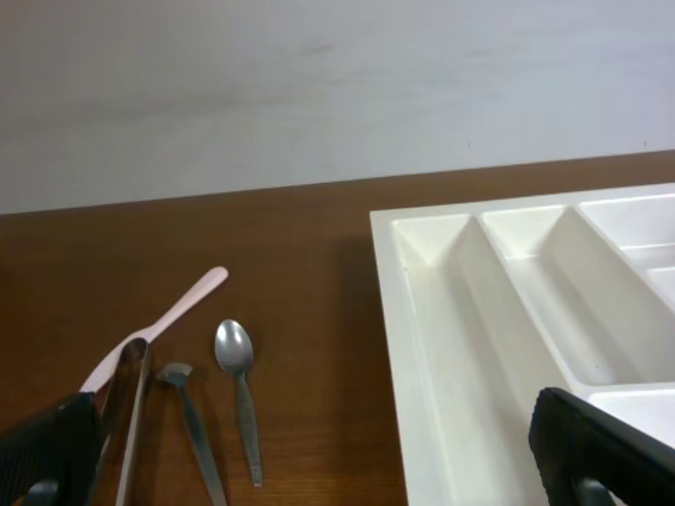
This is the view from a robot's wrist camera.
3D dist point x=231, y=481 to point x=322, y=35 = 46.6 cm
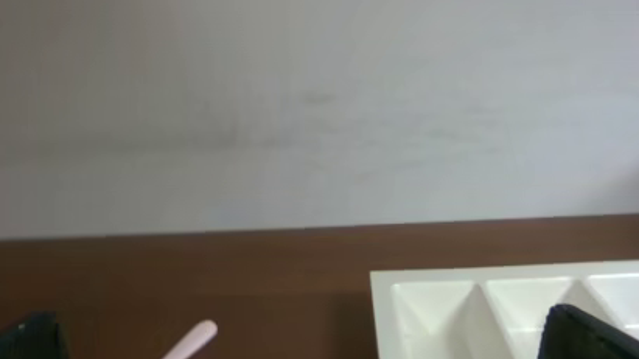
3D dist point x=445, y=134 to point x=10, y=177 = 56.8 cm
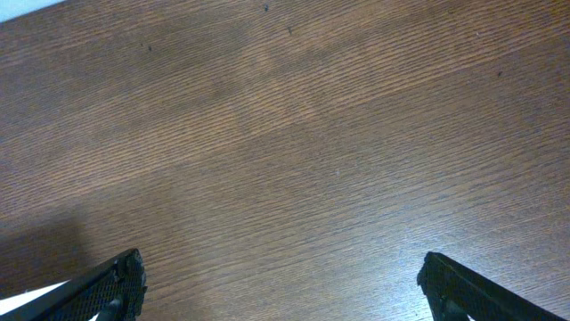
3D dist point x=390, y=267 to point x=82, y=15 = 31.0 cm
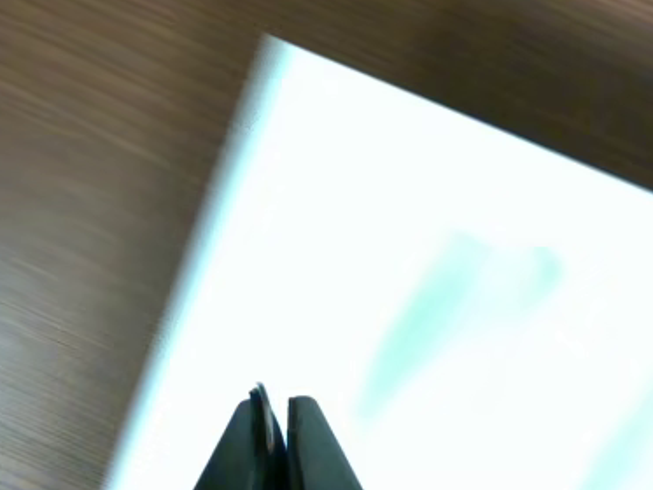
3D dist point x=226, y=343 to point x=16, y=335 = 8.7 cm
